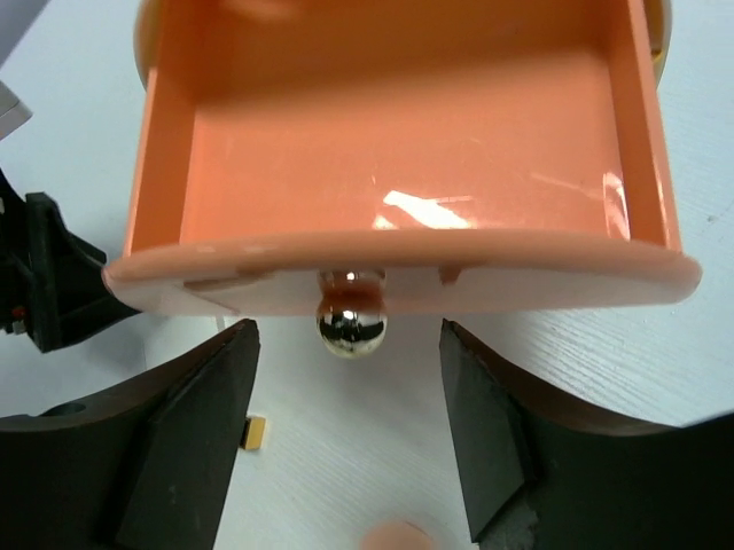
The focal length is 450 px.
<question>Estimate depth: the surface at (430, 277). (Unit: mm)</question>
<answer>Roughly 113 millimetres from the viewpoint.</answer>
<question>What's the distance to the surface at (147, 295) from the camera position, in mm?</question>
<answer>145 millimetres, roughly.</answer>
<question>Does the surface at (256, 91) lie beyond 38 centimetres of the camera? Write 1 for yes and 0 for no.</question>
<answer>0</answer>
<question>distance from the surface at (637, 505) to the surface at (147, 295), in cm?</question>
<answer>Approximately 14.1 centimetres.</answer>
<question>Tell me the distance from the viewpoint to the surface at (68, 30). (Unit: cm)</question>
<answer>55.4 centimetres or so.</answer>
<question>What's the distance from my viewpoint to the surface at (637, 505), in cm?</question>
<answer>Around 4.9 centimetres.</answer>
